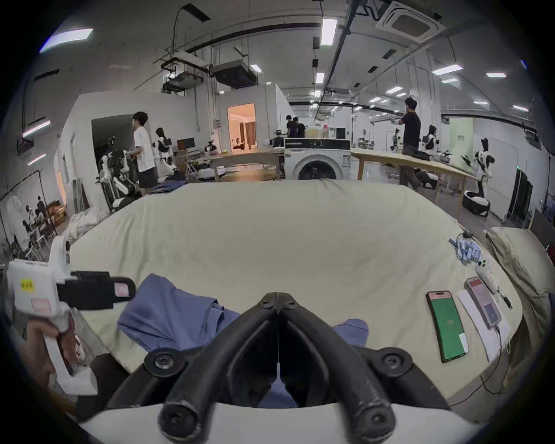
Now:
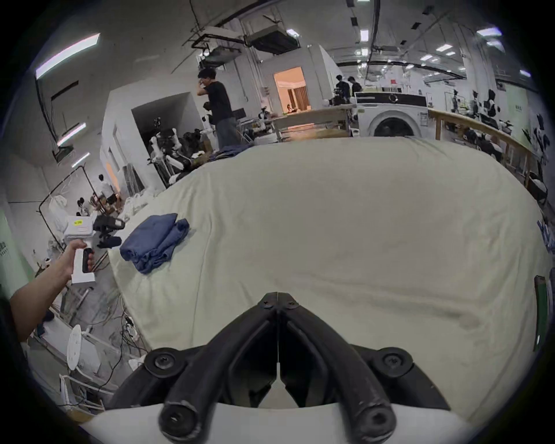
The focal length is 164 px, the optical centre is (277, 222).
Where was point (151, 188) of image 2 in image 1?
[96, 208]
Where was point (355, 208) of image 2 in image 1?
[234, 246]
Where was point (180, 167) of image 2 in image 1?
[125, 192]
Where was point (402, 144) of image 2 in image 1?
[310, 188]
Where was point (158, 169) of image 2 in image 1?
[104, 190]
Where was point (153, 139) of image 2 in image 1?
[104, 157]
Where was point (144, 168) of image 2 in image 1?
[92, 187]
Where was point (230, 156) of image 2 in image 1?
[166, 192]
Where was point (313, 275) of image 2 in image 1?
[190, 289]
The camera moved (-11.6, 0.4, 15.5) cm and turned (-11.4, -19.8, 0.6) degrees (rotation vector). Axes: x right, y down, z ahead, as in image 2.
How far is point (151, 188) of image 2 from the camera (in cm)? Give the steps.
In image 1: (96, 208)
Lens distortion: too large to triangulate
Depth by eye ≈ 309.9 cm
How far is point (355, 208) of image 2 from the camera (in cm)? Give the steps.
In image 1: (234, 246)
Lens distortion: too large to triangulate
Depth by eye ≈ 30.2 cm
